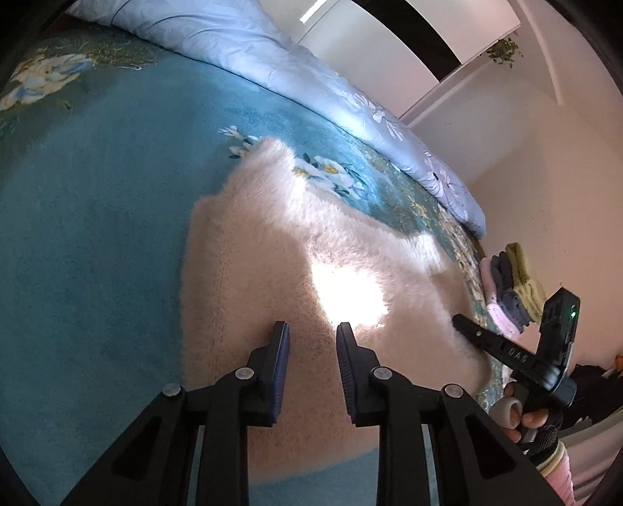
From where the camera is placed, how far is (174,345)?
11.1cm

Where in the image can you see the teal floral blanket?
[97, 218]

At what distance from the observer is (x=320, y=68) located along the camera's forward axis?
0.572 metres

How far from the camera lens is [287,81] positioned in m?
0.380

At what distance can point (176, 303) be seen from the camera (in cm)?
12.4

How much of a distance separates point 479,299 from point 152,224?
0.712 meters

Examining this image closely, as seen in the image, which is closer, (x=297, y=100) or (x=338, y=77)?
(x=297, y=100)

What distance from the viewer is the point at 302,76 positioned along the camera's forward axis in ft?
1.336

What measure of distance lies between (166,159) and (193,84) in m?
0.202

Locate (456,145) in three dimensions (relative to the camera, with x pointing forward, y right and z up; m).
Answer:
(2.221, 1.769, 1.484)

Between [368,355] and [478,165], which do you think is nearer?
[368,355]

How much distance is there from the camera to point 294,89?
395mm

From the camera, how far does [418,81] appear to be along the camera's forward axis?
1264mm

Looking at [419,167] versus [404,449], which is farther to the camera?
[419,167]

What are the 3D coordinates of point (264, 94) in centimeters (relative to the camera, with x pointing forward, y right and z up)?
(35.5, -8.5, 32.2)

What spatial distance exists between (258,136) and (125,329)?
0.269 meters

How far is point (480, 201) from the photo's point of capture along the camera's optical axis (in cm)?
197.4

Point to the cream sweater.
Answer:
(296, 253)

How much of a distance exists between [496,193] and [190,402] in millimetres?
2745
